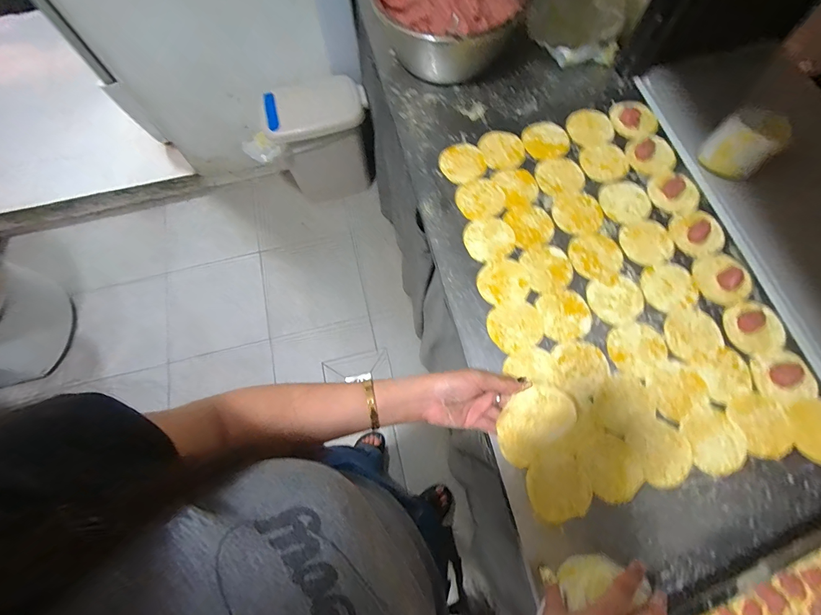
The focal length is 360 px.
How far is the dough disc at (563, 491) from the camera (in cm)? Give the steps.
Edges: (556, 448), (556, 525)
Actual size ≈ 10.3 cm
Size in the image = 525 − 448 = 77 px
Depth = focal length × actual size ÷ size in the image = 360 × 10.3 ÷ 77 = 48.2 cm
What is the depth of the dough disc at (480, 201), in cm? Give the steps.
Edges: (454, 199), (505, 199)
Actual size ≈ 9.0 cm
Size in the image = 505 − 454 = 51 px
Depth = focal length × actual size ÷ size in the image = 360 × 9.0 ÷ 51 = 63.5 cm
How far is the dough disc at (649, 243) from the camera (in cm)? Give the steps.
Edges: (618, 243), (673, 243)
Actual size ≈ 9.1 cm
Size in the image = 673 − 618 = 55 px
Depth = focal length × actual size ÷ size in the image = 360 × 9.1 ÷ 55 = 59.6 cm
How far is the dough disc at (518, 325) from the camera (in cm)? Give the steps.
Edges: (486, 328), (543, 328)
Actual size ≈ 8.8 cm
Size in the image = 543 − 486 = 57 px
Depth = focal length × actual size ÷ size in the image = 360 × 8.8 ÷ 57 = 55.6 cm
